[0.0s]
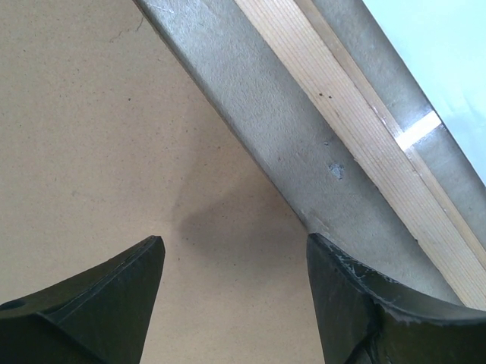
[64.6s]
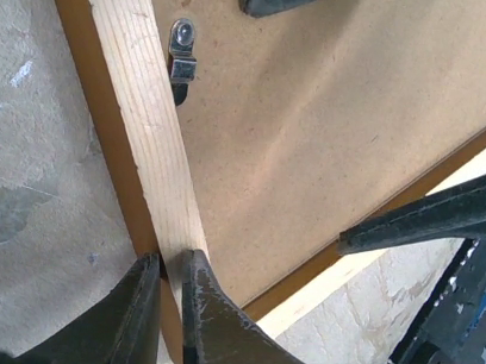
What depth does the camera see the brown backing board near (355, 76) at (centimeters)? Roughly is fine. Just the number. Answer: 19
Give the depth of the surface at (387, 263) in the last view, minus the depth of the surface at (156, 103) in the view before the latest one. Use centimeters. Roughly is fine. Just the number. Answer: 13
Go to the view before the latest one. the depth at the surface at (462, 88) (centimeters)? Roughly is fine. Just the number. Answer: 12
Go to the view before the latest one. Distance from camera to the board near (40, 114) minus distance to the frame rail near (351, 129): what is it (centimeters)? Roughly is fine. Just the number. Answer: 4
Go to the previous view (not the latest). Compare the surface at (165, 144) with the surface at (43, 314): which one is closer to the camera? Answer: surface at (43, 314)
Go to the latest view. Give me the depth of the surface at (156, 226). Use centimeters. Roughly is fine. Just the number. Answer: 14
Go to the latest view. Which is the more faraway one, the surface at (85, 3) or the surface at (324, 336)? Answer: surface at (324, 336)
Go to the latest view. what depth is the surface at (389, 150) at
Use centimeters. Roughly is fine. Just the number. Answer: 22
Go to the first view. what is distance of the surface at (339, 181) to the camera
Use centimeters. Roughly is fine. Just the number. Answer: 14
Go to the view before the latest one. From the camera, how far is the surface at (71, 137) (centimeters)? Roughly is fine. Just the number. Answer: 15
